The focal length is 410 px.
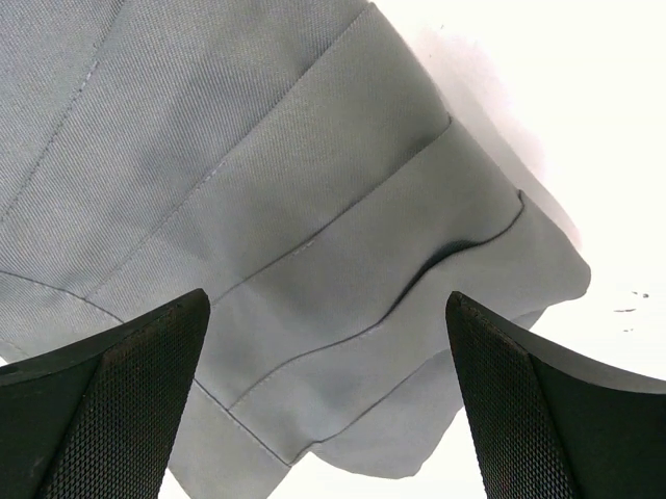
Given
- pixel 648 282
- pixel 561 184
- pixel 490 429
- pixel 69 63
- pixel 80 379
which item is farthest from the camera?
pixel 648 282

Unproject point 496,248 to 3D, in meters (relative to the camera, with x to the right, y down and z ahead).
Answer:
(0.064, 0.001, 0.169)

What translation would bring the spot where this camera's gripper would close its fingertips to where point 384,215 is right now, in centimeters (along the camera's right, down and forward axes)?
(2.2, -3.1, 0.8)

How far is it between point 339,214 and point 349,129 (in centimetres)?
3.2

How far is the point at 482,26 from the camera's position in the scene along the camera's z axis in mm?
138

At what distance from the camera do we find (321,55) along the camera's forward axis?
134 mm

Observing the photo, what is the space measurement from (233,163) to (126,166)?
4.0 centimetres

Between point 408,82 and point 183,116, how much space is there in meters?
0.079

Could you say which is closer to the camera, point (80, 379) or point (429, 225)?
point (80, 379)

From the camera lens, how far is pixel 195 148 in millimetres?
148

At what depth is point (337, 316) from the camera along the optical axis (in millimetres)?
171

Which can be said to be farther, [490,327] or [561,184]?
[561,184]

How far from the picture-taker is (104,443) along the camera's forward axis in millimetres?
85

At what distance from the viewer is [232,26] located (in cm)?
12.8

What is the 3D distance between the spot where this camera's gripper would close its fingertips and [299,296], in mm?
22

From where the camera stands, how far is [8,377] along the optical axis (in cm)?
7.1

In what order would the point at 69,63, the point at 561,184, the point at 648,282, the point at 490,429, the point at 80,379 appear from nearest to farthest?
the point at 80,379 < the point at 490,429 < the point at 69,63 < the point at 561,184 < the point at 648,282

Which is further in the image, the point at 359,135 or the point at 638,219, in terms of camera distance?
the point at 638,219

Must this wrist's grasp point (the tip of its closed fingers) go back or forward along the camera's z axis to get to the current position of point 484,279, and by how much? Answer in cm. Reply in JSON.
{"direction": "forward", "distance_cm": 2.3}

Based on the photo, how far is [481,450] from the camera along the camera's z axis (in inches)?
4.36

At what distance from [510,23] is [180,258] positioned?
0.480 feet

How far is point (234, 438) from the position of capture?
0.182 meters

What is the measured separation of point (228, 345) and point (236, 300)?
0.065ft

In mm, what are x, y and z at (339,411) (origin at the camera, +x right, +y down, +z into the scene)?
(-1, 78, 192)

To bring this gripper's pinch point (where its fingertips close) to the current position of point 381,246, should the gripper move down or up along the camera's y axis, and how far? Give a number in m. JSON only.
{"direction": "up", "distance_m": 0.019}

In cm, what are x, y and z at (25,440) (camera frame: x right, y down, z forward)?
(-5.0, 3.1, 6.4)

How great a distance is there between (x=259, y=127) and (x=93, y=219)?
7.6 centimetres
